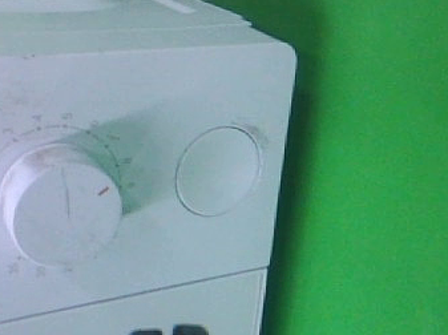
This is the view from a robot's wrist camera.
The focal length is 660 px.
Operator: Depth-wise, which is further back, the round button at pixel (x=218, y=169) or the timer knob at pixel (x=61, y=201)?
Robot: round button
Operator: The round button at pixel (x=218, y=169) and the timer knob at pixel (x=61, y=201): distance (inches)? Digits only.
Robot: 2.6
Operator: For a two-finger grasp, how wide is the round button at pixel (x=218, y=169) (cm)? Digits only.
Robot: 3.6
